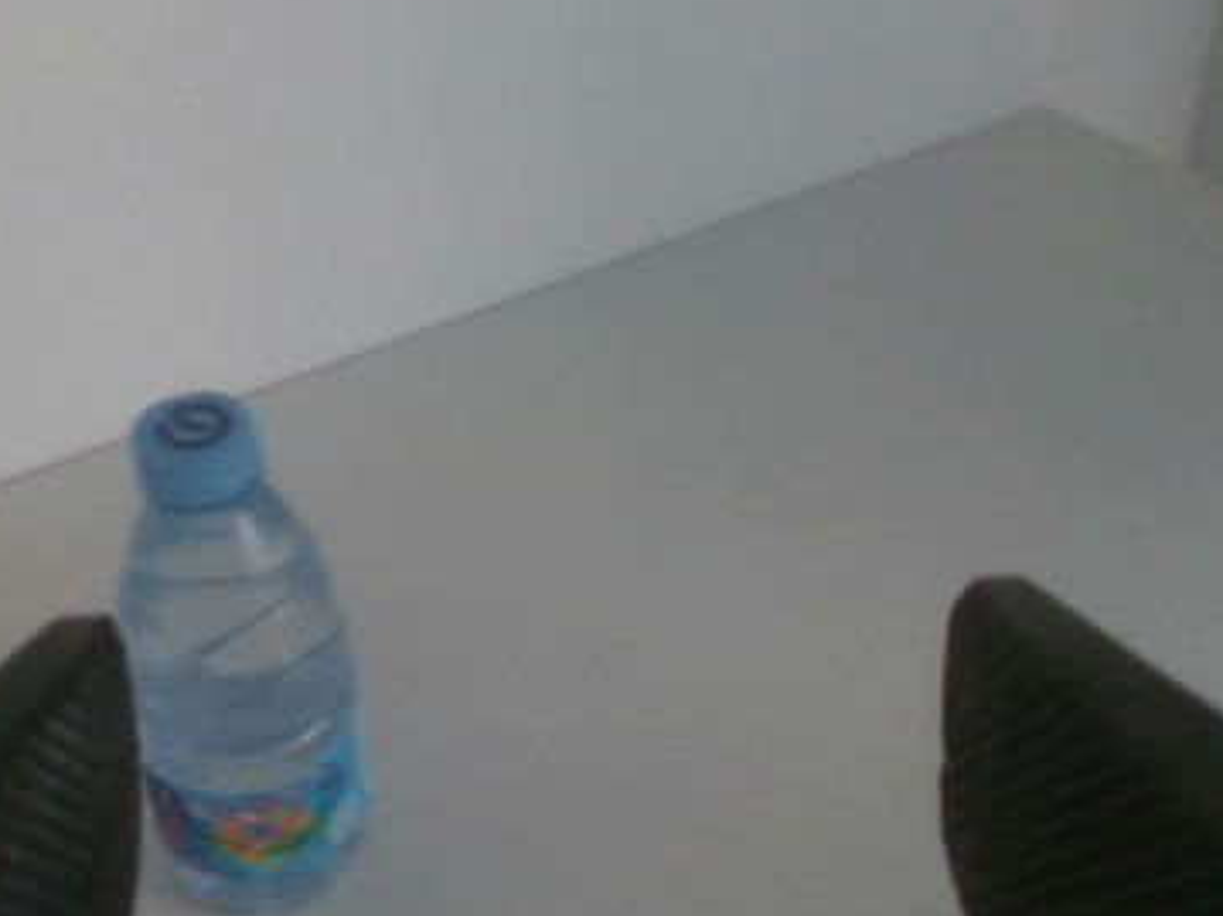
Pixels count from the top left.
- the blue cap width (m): 0.03
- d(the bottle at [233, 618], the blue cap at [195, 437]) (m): 0.05
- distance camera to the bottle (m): 0.40
